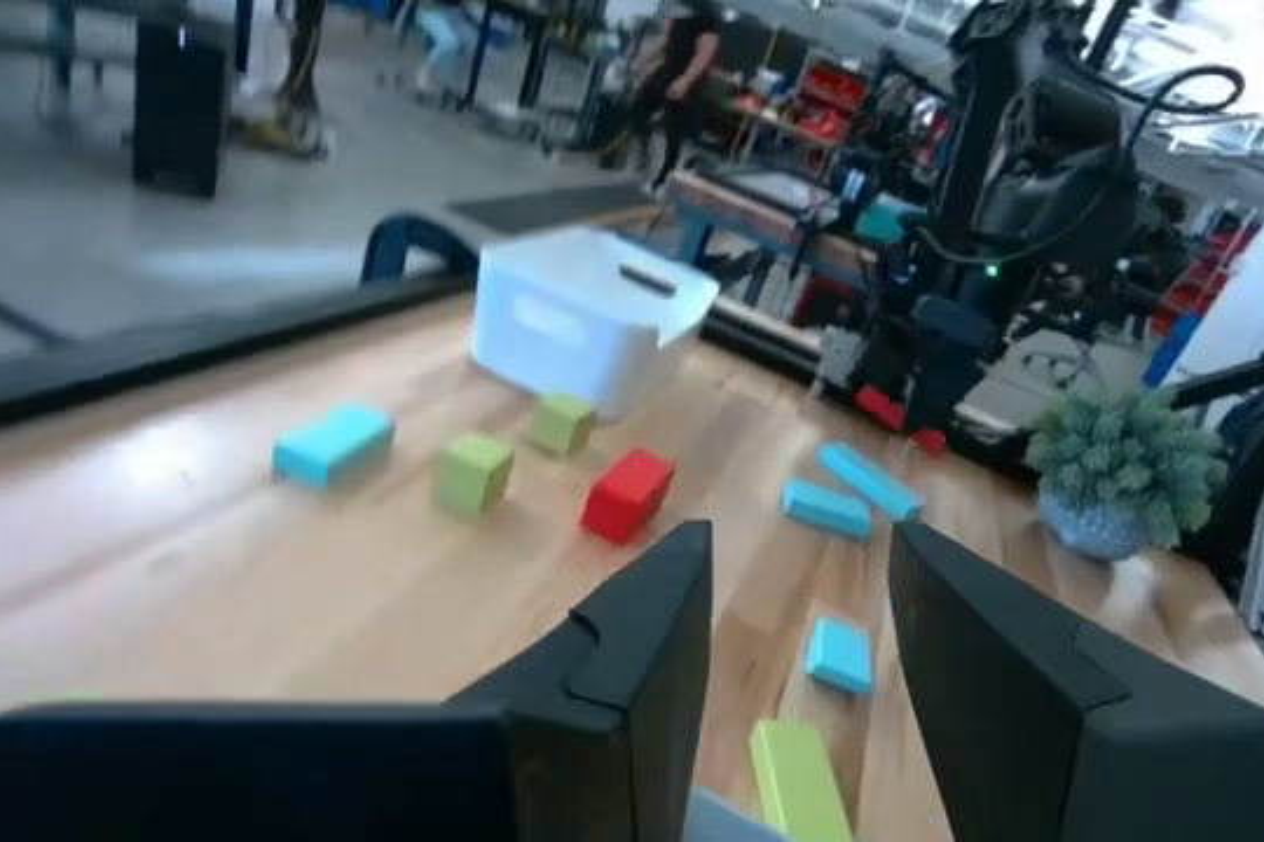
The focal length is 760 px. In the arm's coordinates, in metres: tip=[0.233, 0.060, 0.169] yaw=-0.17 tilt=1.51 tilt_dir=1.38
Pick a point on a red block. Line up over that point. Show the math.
Red block: at (628, 492)
Going straight down, the gripper lands: below the picture
Offset right in the picture ≈ -0.026 m
Offset up in the picture ≈ 0.270 m
Picture right, in the arm's axes = (cos(yaw), sin(yaw)) = (cos(-0.17), sin(-0.17)) = (0.986, -0.169)
Picture up, in the arm's axes = (-sin(yaw), cos(yaw)) = (0.169, 0.986)
Move = offset right × picture right + offset up × picture up = -0.026 × (0.986, -0.169) + 0.270 × (0.169, 0.986) = (0.020, 0.271) m
Goal = tip + move = (0.233, 0.060) + (0.020, 0.271) = (0.253, 0.331) m
Length of the move = √(0.020² + 0.271²) = 0.272 m
Lined up already (within 0.02 m)? 0.272 ≥ 0.02, so no
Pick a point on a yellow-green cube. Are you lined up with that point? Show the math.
Yellow-green cube: at (471, 475)
Going straight down, the gripper lands: below the picture
Offset right in the picture ≈ -0.105 m
Offset up in the picture ≈ 0.249 m
Picture right, in the arm's axes = (cos(yaw), sin(yaw)) = (cos(-0.17), sin(-0.17)) = (0.986, -0.169)
Picture up, in the arm's axes = (-sin(yaw), cos(yaw)) = (0.169, 0.986)
Move = offset right × picture right + offset up × picture up = -0.105 × (0.986, -0.169) + 0.249 × (0.169, 0.986) = (-0.061, 0.263) m
Goal = tip + move = (0.233, 0.060) + (-0.061, 0.263) = (0.172, 0.323) m
Length of the move = √((-0.061)² + 0.263²) = 0.270 m
Lined up (within 0.02 m)? 0.270 ≥ 0.02, so no
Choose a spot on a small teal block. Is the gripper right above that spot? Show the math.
Small teal block: at (820, 506)
Going straight down, the gripper lands: below the picture
Offset right in the picture ≈ 0.099 m
Offset up in the picture ≈ 0.356 m
Picture right, in the arm's axes = (cos(yaw), sin(yaw)) = (cos(-0.17), sin(-0.17)) = (0.986, -0.169)
Picture up, in the arm's axes = (-sin(yaw), cos(yaw)) = (0.169, 0.986)
Move = offset right × picture right + offset up × picture up = 0.099 × (0.986, -0.169) + 0.356 × (0.169, 0.986) = (0.158, 0.334) m
Goal = tip + move = (0.233, 0.060) + (0.158, 0.334) = (0.391, 0.394) m
Length of the move = √(0.158² + 0.334²) = 0.369 m
Lined up (within 0.02 m)? 0.369 ≥ 0.02, so no
